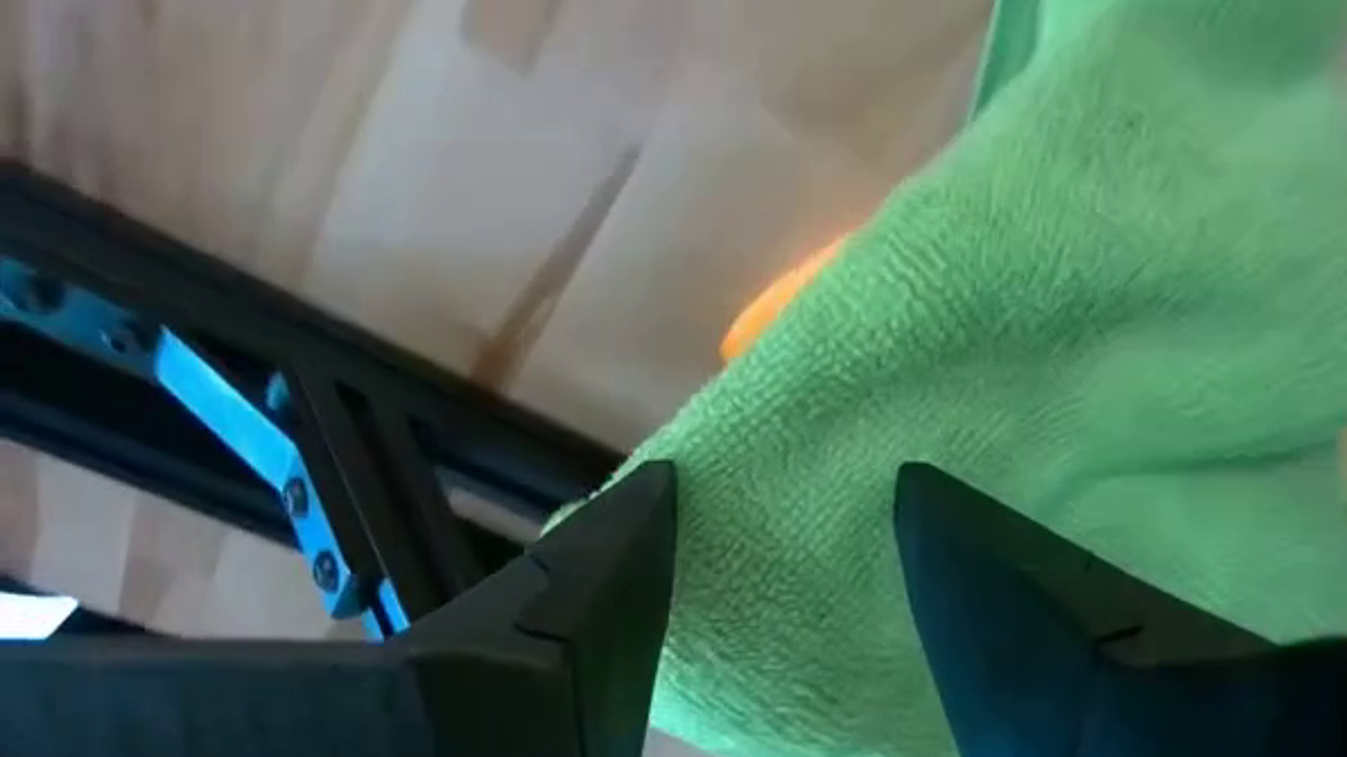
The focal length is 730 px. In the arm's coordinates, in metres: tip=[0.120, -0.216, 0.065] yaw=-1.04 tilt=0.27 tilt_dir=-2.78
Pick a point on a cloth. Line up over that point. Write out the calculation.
Cloth: pixel (789, 593)
Going straight down, the gripper lands at: (796, 500)
Offset right in the picture ≈ -0.001 m
Offset up in the picture ≈ -0.011 m
Picture right, in the arm's axes = (cos(yaw), sin(yaw)) = (cos(-1.04), sin(-1.04)) = (0.506, -0.862)
Picture up, in the arm's axes = (-sin(yaw), cos(yaw)) = (0.862, 0.506)
Move = offset right × picture right + offset up × picture up = -0.001 × (0.506, -0.862) + (-0.011) × (0.862, 0.506) = (-0.010, -0.005) m
Goal = tip + move = (0.120, -0.216) + (-0.010, -0.005) = (0.110, -0.221) m
Length of the move = √((-0.010)² + (-0.005)²) = 0.011 m
Lined up before moving (within 0.02 m)? 0.011 < 0.02, so yes
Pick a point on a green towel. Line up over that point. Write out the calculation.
Green towel: pixel (1133, 299)
Going straight down, the gripper lands at: (796, 500)
Offset right in the picture ≈ 0.054 m
Offset up in the picture ≈ 0.019 m
Picture right, in the arm's axes = (cos(yaw), sin(yaw)) = (cos(-1.04), sin(-1.04)) = (0.506, -0.862)
Picture up, in the arm's axes = (-sin(yaw), cos(yaw)) = (0.862, 0.506)
Move = offset right × picture right + offset up × picture up = 0.054 × (0.506, -0.862) + 0.019 × (0.862, 0.506) = (0.044, -0.037) m
Goal = tip + move = (0.120, -0.216) + (0.044, -0.037) = (0.164, -0.253) m
Length of the move = √(0.044² + (-0.037)²) = 0.057 m
Lined up before moving (within 0.02 m)? 0.057 ≥ 0.02, so no
